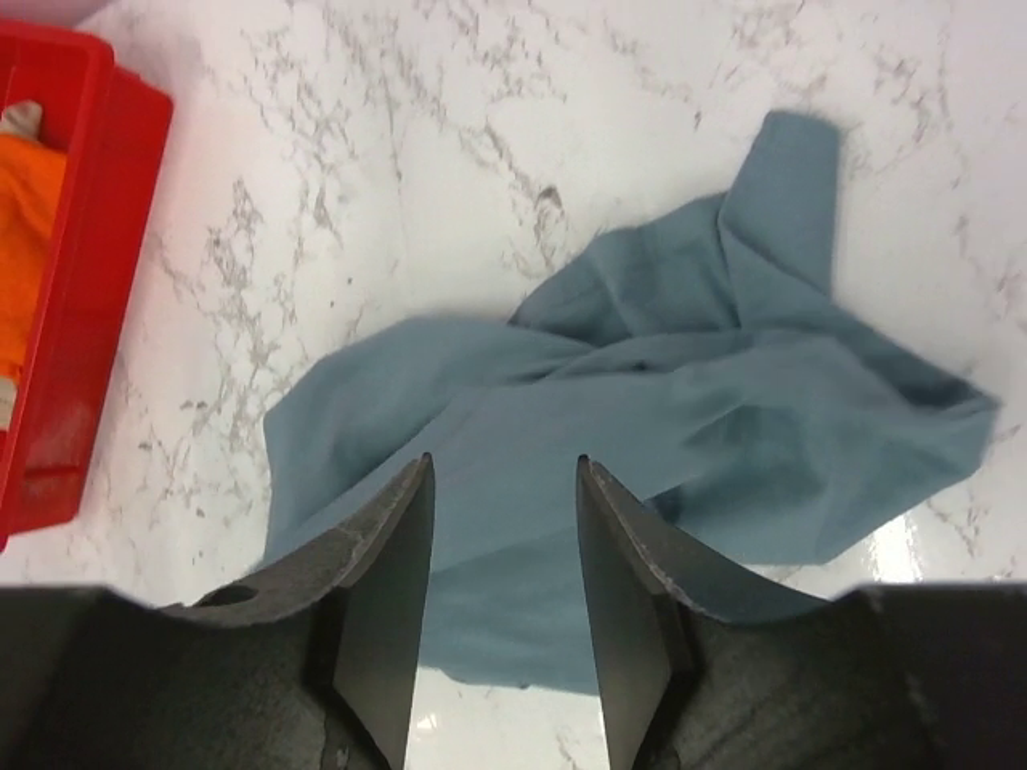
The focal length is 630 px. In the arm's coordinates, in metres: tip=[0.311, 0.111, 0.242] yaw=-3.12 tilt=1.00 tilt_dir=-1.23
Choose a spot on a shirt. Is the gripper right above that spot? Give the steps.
Shirt: pixel (642, 417)
Going straight down, the gripper lands at: (658, 448)
Gap right in the picture ≈ -0.007 m
Gap up in the picture ≈ 0.015 m
Picture right, in the arm's axes = (cos(yaw), sin(yaw)) = (cos(-3.12), sin(-3.12)) = (-1.000, -0.022)
Picture up, in the arm's axes = (-sin(yaw), cos(yaw)) = (0.022, -1.000)
Move = gap right × picture right + gap up × picture up = -0.007 × (-1.000, -0.022) + 0.015 × (0.022, -1.000) = (0.007, -0.015) m
New position = tip + move = (0.311, 0.111) + (0.007, -0.015) = (0.318, 0.096) m
Length of the move = √(0.007² + (-0.015)²) = 0.017 m
Lined up (within 0.02 m)? 0.017 < 0.02, so yes
